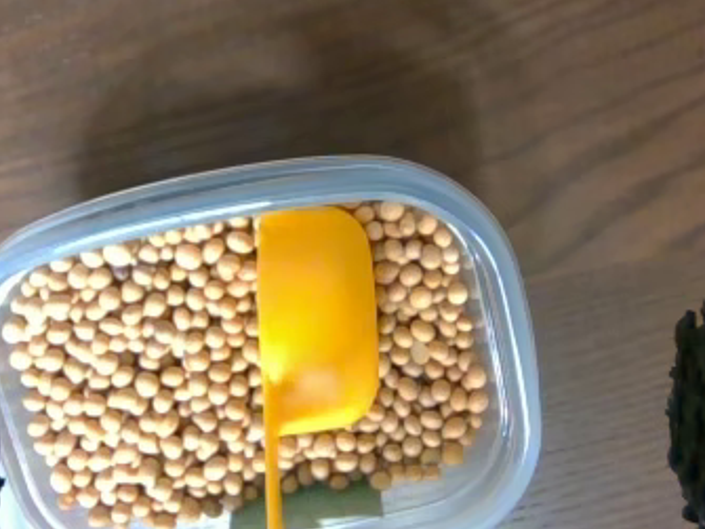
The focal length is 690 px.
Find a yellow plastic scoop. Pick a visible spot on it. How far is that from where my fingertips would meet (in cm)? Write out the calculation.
Where the fingertips would meet: pixel (304, 416), depth ≈ 9.5 cm
Yellow plastic scoop: pixel (314, 285), depth ≈ 18.4 cm
Ahead = object depth - fingertip depth = 18.4 - 9.5 = 8.9 cm
Right of the fingertips ≈ 0.3 cm
Down from the fingertips ≈ -0.3 cm
Straight-line distance = √(ahead² + right² + down²) = √(8.9² + 0.3² + (-0.3)²) = 8.9 cm
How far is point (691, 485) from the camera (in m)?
0.079
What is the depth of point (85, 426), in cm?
20.5
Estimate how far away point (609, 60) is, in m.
0.244
